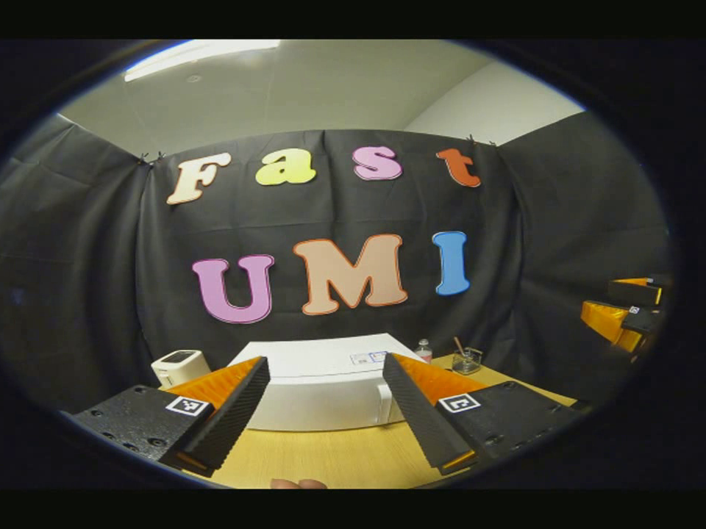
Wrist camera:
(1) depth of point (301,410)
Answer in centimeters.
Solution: Approximately 37.6 cm.
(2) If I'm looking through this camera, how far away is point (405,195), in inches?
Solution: 31.6 in or so.
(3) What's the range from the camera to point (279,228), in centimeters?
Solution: Close to 73.8 cm.
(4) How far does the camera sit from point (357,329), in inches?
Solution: Looks like 29.9 in.
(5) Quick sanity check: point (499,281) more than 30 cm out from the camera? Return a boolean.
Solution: true
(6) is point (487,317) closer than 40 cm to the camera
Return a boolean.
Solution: false
